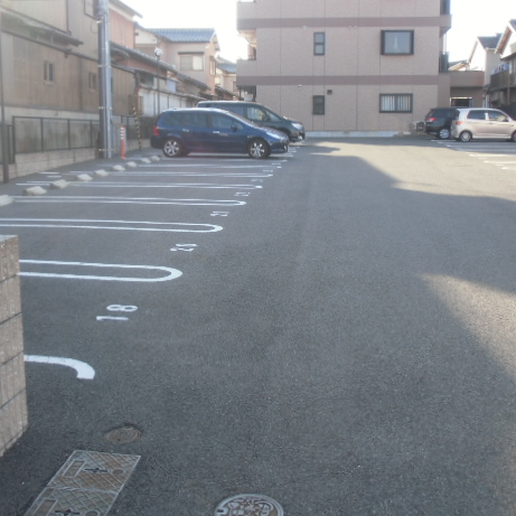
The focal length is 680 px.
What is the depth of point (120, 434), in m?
3.463
